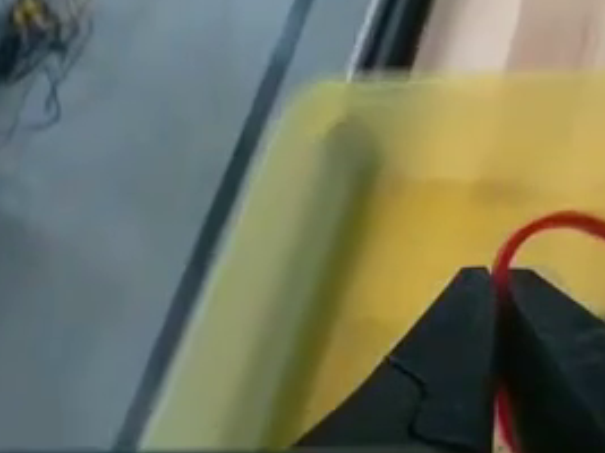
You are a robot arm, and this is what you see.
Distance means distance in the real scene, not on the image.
[request] Based on this photo, what's the distance between the point at (132, 21) and the point at (257, 204)?
[reply] Roughly 2249 mm.
[request] Depth estimate for the point at (5, 309), please.
[reply] Roughly 2074 mm.
[request] Estimate the distance from the camera to the point at (23, 315).
[reply] Roughly 2012 mm.
[request] Where along the depth axis is the point at (481, 340), counting from the camera?
[reply] Roughly 79 mm.
[request] Please determine how far apart the point at (603, 327) and the point at (456, 309) are.
[reply] Roughly 18 mm.
